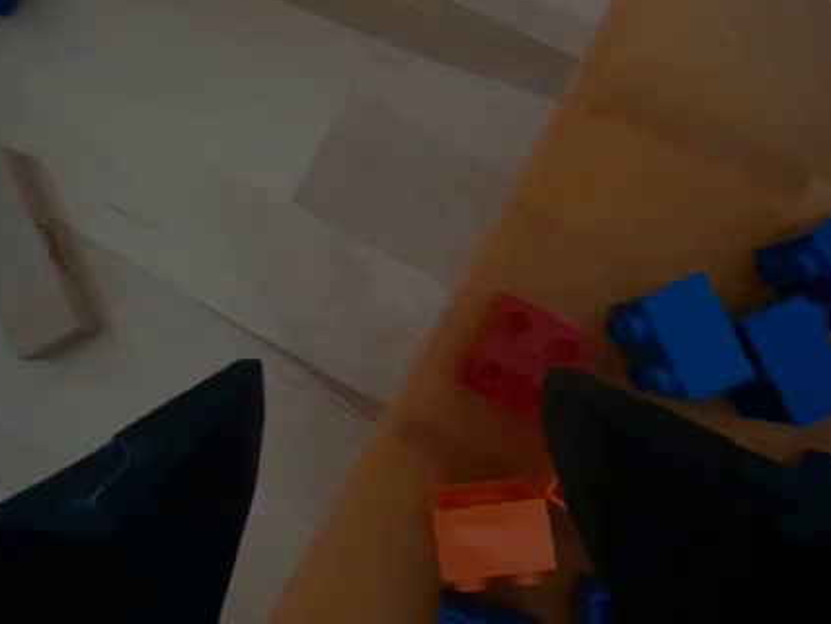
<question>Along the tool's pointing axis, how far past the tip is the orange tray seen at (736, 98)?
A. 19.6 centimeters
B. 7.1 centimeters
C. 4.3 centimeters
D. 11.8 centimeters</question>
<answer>D</answer>
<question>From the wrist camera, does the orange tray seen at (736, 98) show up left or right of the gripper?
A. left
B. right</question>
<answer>B</answer>
